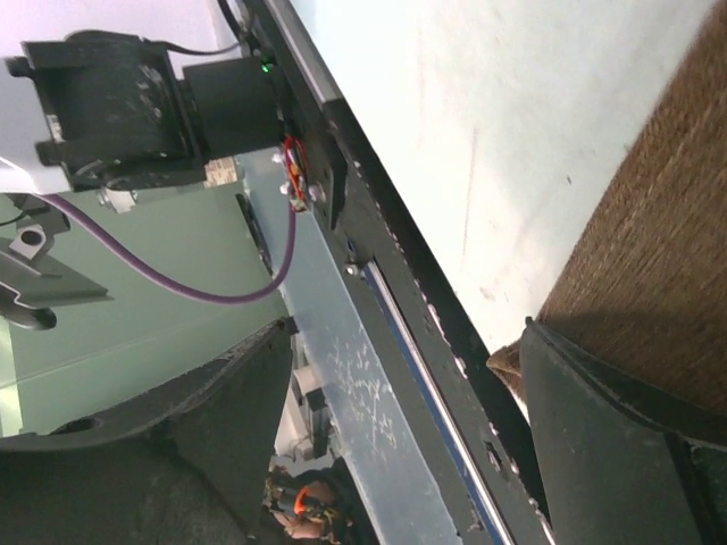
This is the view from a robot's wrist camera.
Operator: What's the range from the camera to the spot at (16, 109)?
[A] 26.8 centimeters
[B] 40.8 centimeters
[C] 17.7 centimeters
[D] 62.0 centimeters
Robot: A
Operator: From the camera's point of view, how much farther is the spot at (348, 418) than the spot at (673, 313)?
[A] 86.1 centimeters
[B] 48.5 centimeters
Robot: B
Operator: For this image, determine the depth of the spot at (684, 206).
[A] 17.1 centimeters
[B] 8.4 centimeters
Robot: B
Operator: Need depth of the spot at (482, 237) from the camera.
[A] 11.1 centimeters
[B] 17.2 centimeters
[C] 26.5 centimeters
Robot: B
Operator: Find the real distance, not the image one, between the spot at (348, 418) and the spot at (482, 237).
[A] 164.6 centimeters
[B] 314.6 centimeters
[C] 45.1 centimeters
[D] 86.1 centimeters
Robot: C
